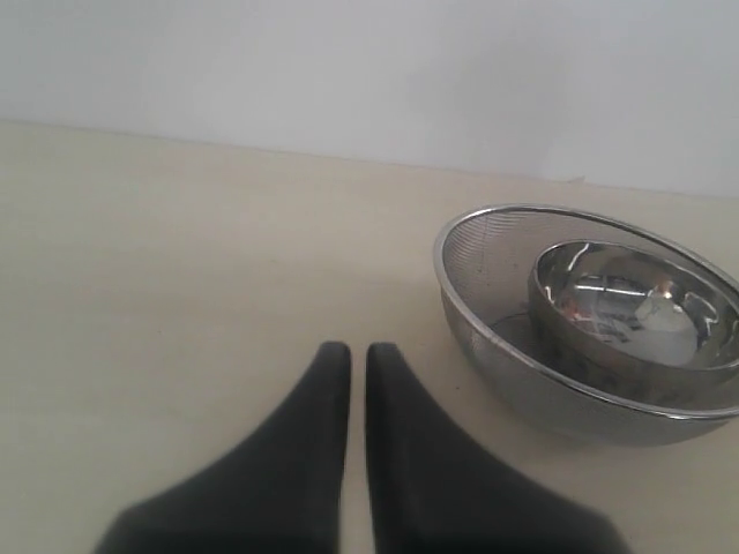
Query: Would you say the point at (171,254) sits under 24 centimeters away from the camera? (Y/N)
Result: N
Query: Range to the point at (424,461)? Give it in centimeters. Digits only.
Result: 6.8
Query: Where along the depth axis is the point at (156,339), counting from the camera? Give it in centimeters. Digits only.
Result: 35.5
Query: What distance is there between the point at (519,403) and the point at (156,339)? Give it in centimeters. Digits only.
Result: 21.9
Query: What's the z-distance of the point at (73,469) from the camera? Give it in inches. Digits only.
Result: 10.6
